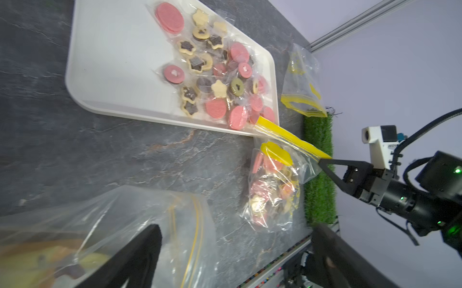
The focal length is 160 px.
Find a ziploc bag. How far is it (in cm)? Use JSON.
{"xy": [286, 158], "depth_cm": 32.8}
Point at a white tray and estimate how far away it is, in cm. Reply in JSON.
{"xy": [119, 48], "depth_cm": 22.0}
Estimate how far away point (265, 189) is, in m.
0.33
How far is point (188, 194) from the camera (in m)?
0.26
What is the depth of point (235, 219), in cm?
31.8
